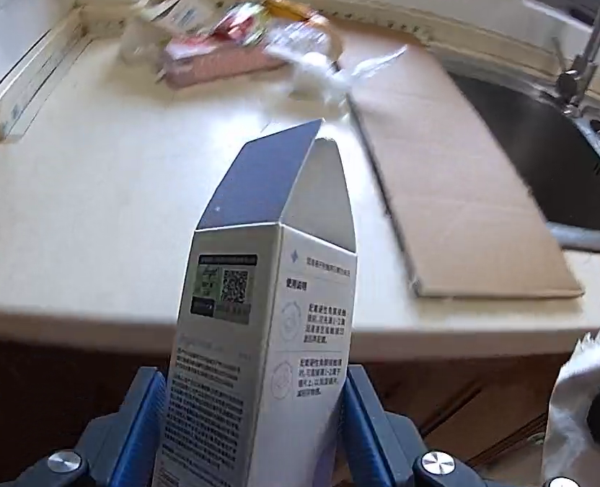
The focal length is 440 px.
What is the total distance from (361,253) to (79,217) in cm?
20.4

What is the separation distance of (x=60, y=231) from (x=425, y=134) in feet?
1.137

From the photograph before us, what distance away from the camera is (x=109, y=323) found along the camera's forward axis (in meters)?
0.247

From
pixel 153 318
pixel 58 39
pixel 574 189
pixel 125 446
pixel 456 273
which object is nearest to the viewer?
pixel 125 446

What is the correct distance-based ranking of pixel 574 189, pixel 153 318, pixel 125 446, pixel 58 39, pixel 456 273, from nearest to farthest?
pixel 125 446
pixel 153 318
pixel 456 273
pixel 58 39
pixel 574 189

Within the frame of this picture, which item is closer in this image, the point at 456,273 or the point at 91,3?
the point at 456,273

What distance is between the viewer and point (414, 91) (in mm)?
493

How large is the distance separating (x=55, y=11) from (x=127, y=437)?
54.3 centimetres

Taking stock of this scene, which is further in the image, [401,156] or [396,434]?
[401,156]

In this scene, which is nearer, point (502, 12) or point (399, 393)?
point (399, 393)

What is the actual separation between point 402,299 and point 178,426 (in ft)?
0.713

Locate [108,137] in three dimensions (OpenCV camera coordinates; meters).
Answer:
(-0.166, -0.096, 0.360)

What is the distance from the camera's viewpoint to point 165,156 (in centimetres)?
35.1

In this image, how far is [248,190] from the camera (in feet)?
0.364

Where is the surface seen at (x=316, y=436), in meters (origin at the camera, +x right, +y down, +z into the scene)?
(0.005, 0.047, 0.101)

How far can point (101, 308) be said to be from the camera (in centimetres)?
24.8

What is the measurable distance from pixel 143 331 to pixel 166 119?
21.9 centimetres

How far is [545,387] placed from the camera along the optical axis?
1.477ft

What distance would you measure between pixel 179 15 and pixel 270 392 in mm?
447

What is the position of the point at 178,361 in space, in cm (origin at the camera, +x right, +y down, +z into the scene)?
(-3.0, 2.9, 10.5)

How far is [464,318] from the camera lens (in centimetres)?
29.1

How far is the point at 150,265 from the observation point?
0.276 metres

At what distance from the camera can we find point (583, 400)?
0.114 m
